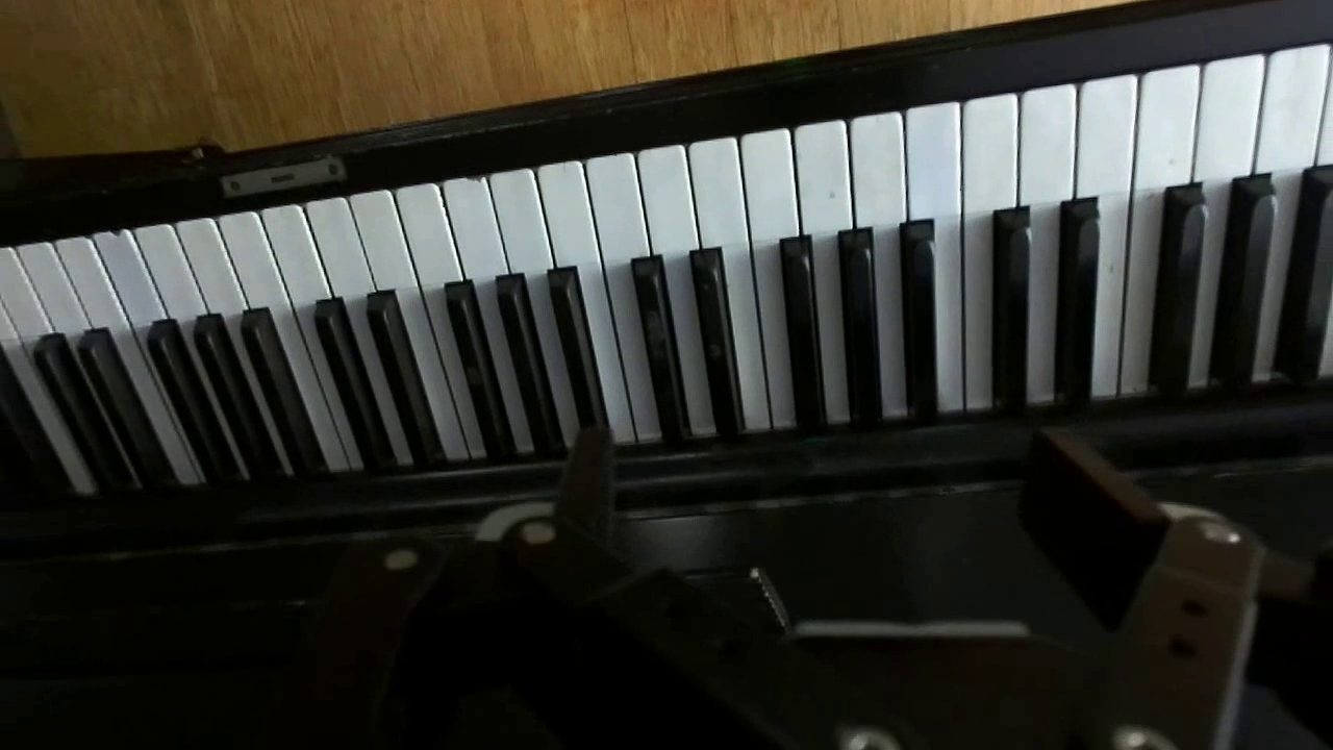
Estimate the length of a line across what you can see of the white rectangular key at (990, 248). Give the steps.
Actual size ~ 14.4 cm
Opposite edges: (990, 97), (990, 407)
Size in pixels = 407 - 97 = 310 px
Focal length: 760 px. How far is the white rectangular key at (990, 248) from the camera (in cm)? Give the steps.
Depth = focal length * actual size / size in pixels = 760 * 14.4 / 310 = 35.3 cm
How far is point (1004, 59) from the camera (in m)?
0.322
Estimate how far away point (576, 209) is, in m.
0.357
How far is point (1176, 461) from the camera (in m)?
0.352
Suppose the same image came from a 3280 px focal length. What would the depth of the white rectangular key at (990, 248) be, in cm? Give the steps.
Depth = focal length * actual size / size in pixels = 3280 * 14.4 / 310 = 152.4 cm
